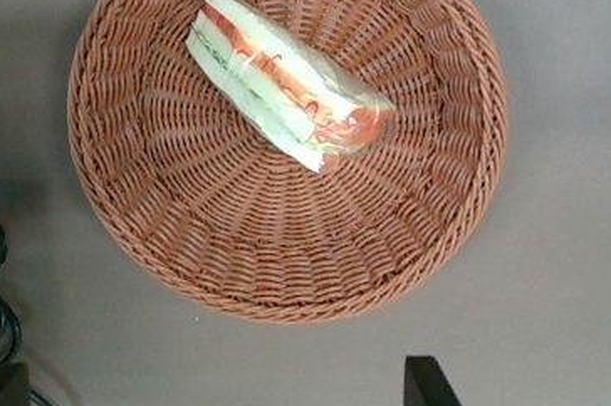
Camera distance of the basket?
(A) 47.3cm
(B) 79.9cm
(C) 28.1cm
(D) 134.8cm
(A) 47.3cm
What's the minimum gripper opening that fits around the sandwich?
(A) 5.5cm
(B) 2.7cm
(C) 11.0cm
(A) 5.5cm
